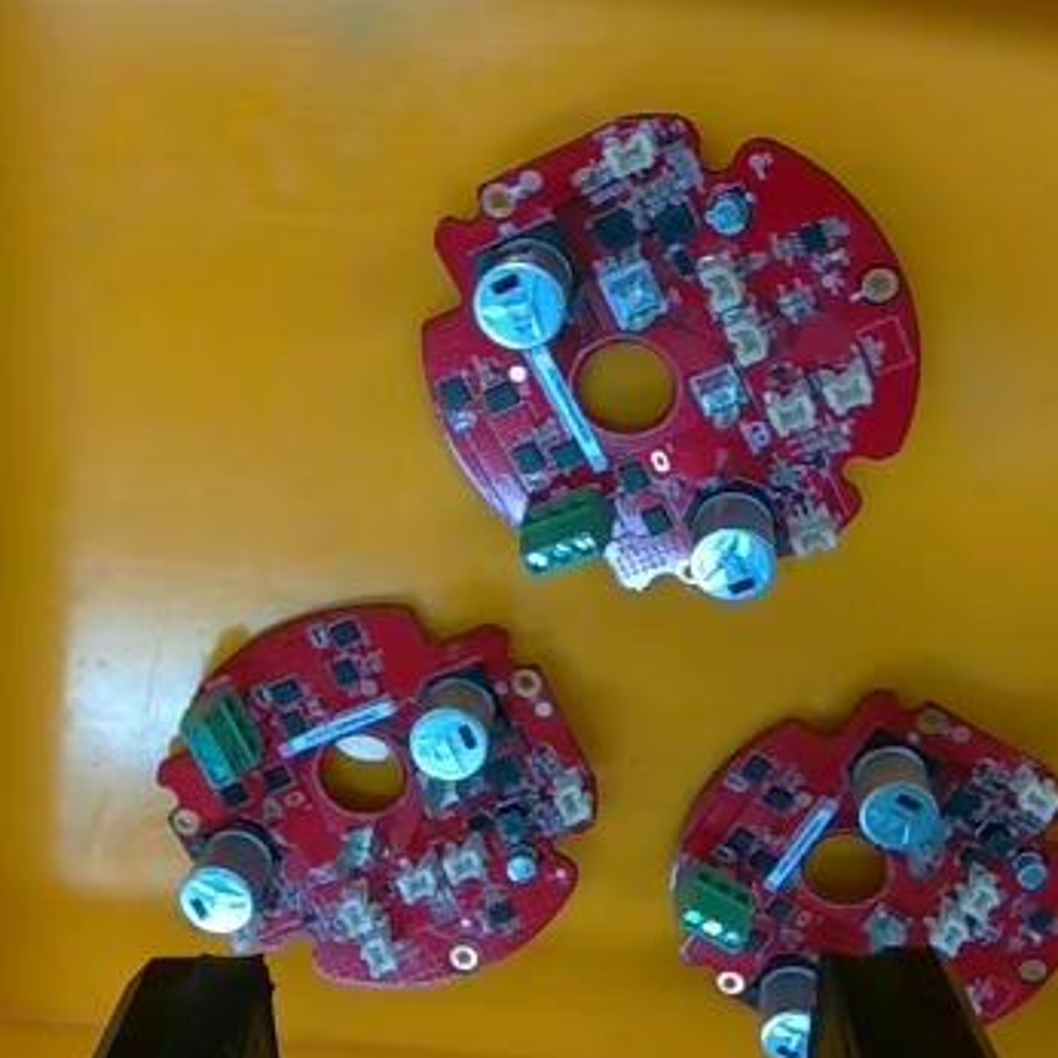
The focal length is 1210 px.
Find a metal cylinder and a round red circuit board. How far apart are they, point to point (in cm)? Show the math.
Metal cylinder: pixel (230, 876), depth ≈ 26.0 cm
Round red circuit board: pixel (756, 830), depth ≈ 27.0 cm
Gap in the image plane ≈ 11.6 cm
Depth gap = 27.0 − 26.0 = 1.0 cm
Straight-line distance = √(gap in the image plane² + depth gap²) = √(11.6² + 1.0²) = 11.6 cm
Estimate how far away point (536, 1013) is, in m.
0.298
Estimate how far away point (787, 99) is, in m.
0.213
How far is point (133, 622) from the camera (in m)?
0.255
